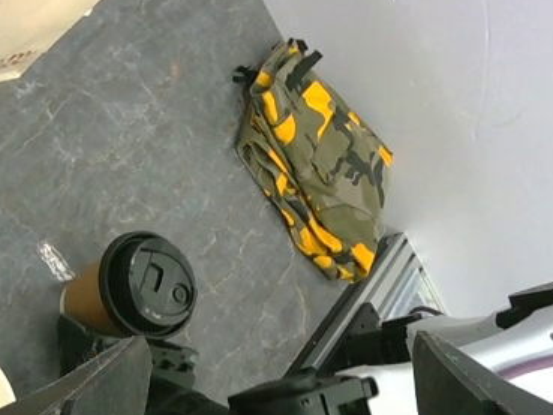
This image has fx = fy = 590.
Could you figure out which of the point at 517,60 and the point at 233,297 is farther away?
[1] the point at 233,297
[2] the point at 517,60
[2]
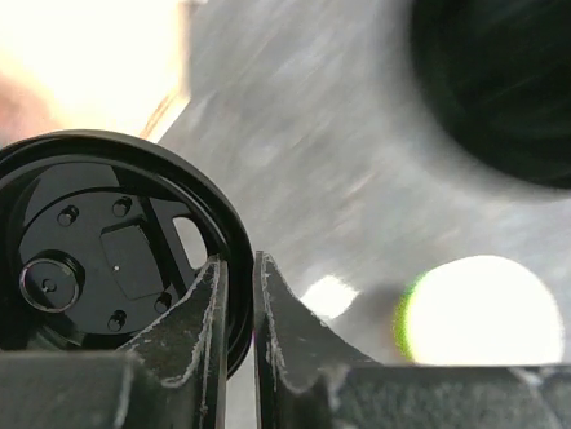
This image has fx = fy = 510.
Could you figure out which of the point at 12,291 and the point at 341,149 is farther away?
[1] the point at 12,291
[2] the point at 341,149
[2]
